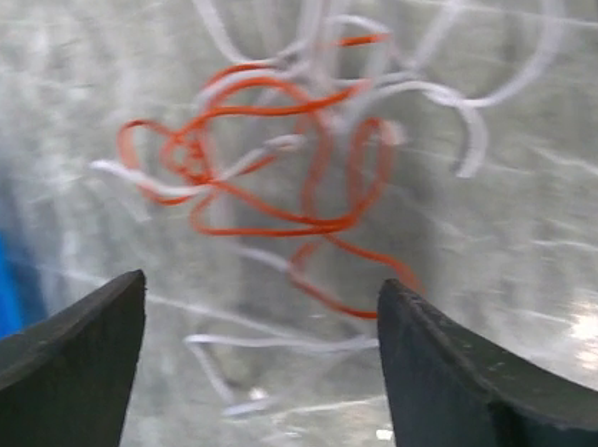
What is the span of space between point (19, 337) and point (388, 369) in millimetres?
84

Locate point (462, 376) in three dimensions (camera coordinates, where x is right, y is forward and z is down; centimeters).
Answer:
(2.5, 8.5, 2.3)

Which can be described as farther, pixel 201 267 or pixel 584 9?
pixel 201 267

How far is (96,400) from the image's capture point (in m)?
0.111

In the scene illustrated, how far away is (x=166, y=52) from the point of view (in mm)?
217

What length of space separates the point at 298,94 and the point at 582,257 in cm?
11.0

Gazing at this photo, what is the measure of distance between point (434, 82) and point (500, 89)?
2.2 centimetres

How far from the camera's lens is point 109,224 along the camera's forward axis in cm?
22.2

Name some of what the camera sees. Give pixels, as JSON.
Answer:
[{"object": "cables", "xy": [285, 134]}]

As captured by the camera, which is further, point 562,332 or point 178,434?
point 178,434

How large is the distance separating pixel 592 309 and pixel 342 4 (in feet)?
0.436

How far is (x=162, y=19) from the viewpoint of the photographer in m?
0.217

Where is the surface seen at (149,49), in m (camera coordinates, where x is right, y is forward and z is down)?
(-0.059, 0.219, -0.069)

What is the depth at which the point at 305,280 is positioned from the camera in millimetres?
202

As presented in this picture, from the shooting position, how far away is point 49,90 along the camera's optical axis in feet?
0.752

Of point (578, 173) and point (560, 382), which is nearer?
point (560, 382)

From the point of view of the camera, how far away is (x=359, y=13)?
0.199 m

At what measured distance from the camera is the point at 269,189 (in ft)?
0.675
